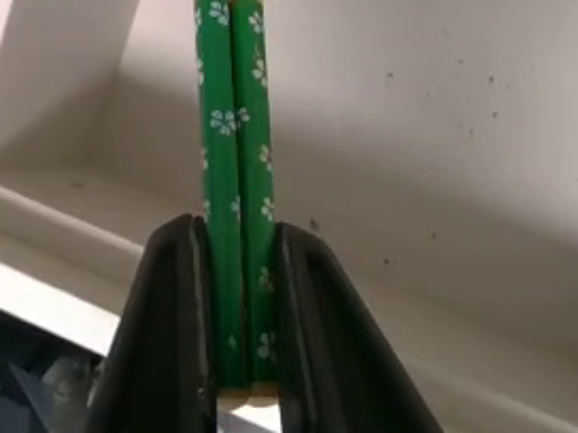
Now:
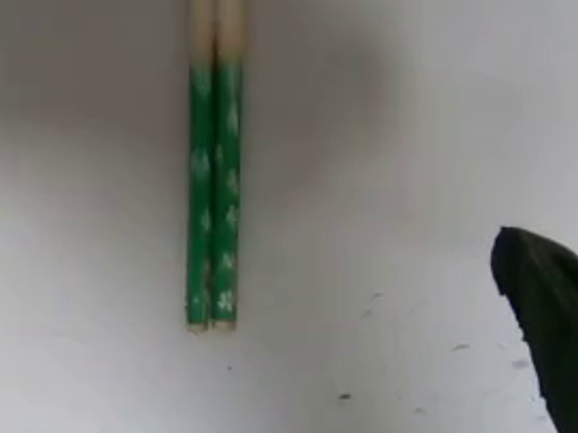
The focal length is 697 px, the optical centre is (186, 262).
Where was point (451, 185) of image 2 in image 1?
out of view
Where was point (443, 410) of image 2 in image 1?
[439, 99]
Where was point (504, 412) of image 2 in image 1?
[473, 109]
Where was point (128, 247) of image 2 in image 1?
out of view
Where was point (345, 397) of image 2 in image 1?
[388, 78]
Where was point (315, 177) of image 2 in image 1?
out of view
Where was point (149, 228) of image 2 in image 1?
out of view
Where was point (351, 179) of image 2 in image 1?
out of view
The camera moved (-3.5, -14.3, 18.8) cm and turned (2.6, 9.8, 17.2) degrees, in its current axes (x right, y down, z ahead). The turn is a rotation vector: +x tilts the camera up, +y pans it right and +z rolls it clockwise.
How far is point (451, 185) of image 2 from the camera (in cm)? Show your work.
Match in image 1: out of view, so can't triangulate
Depth: about 19.8 cm
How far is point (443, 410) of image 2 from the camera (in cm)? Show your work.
Match in image 1: (439, 99)
Lens distortion: small
With the camera's turn undone = (439, 99) rotated by (-2.6, -9.8, -17.2) degrees = (260, 91)
Parallax in y = 91 - 410 = -319 px
Pixels from centre = 91 - 262 = -171 px
Depth = (focal length * move down - pixels from centre * move ahead) / parallax = (697 * (-14.3) - (-171) * 18.8) / (-319) = (-9967.1 - (-3214.8)) / (-319) = -6752.3 / (-319) = 21.2 cm
